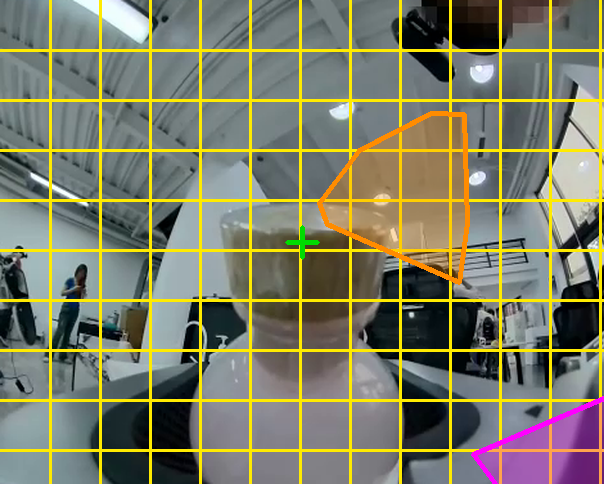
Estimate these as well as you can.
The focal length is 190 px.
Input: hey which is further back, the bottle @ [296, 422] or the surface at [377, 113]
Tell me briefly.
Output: Looks like the surface at [377, 113].
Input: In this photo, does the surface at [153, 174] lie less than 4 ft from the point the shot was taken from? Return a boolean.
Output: false
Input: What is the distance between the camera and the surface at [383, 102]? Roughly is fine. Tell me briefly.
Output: Roughly 12 ft.
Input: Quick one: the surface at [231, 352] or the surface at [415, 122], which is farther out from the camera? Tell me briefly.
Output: The surface at [415, 122] is deeper.
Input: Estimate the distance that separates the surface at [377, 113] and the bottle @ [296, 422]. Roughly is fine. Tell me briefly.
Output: Somewhere around 17 ft.
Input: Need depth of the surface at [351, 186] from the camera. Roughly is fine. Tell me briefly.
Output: 20 ft.
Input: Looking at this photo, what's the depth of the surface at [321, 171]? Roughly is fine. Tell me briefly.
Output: It's 19 ft away.
